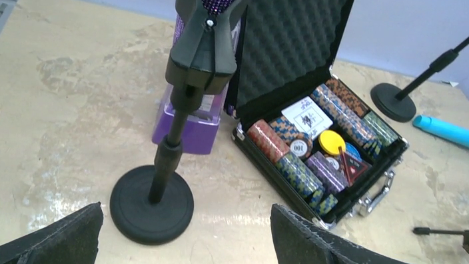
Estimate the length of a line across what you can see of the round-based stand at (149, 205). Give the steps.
True size ≈ 10.7 cm
Opposite edges: (111, 194), (191, 218)
Size in pixels = √((191 − 111)² + (218 − 194)²) = 84 px
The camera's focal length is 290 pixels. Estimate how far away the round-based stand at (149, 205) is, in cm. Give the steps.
Distance = focal length × true size / size in pixels = 290 × 10.7 / 84 = 36.9 cm
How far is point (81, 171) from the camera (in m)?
0.381
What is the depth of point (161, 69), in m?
0.518
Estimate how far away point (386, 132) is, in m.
0.528
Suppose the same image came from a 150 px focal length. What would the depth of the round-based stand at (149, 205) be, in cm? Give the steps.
Distance = focal length × true size / size in pixels = 150 × 10.7 / 84 = 19.1 cm
